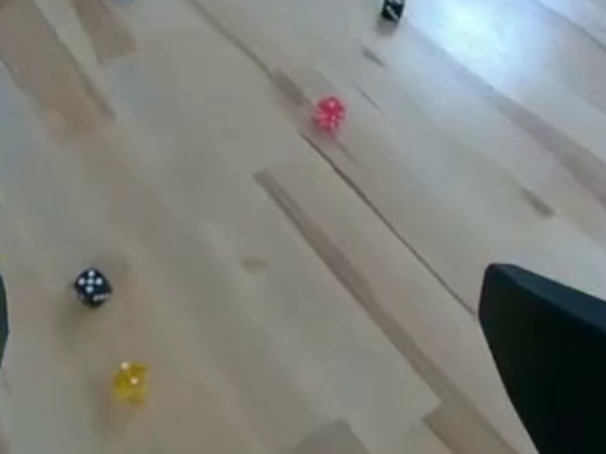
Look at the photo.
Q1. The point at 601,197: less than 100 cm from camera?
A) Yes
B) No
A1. A

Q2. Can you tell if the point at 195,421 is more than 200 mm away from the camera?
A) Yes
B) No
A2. A

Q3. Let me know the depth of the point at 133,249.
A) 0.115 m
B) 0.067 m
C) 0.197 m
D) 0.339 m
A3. D

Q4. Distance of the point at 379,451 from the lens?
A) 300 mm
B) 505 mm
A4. A

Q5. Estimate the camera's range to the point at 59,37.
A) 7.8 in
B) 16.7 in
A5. B

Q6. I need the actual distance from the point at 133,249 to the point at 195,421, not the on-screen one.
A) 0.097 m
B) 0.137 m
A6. A

